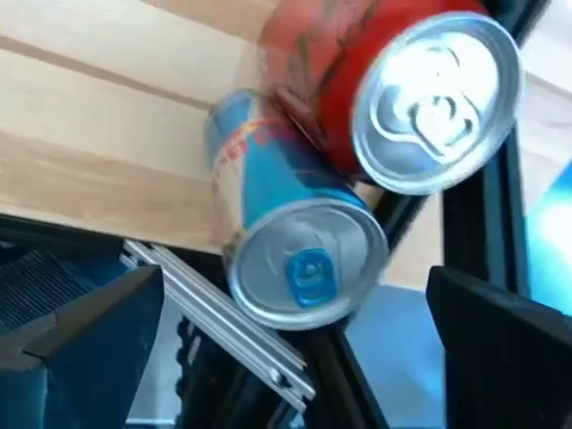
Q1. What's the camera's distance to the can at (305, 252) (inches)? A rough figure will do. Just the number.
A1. 5

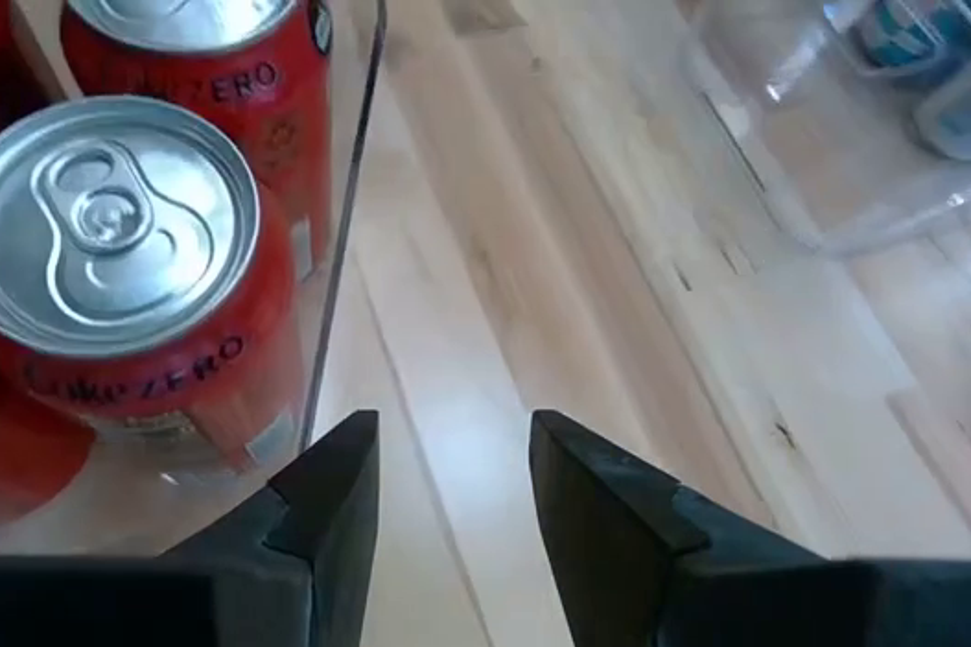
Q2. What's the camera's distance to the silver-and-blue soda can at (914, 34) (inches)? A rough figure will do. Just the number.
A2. 12

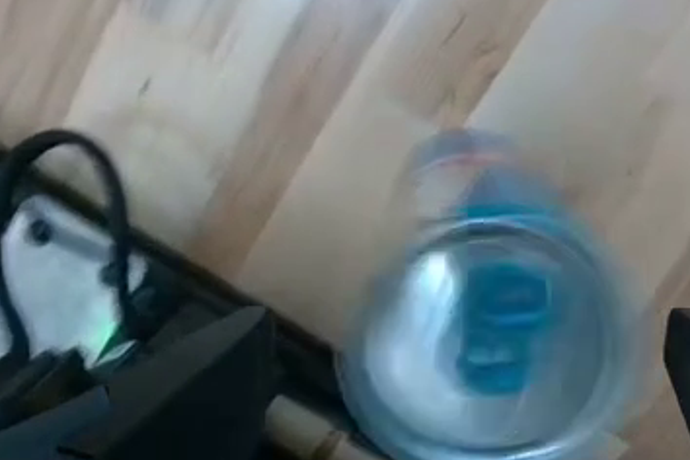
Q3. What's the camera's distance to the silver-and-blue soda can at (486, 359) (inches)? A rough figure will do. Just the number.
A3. 4

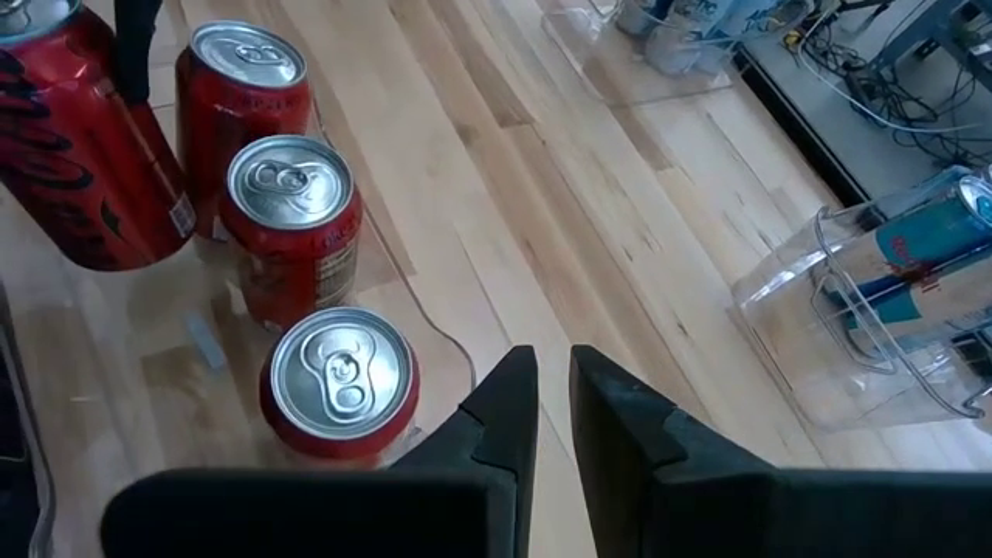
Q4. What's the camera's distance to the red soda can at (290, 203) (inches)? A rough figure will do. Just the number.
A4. 9

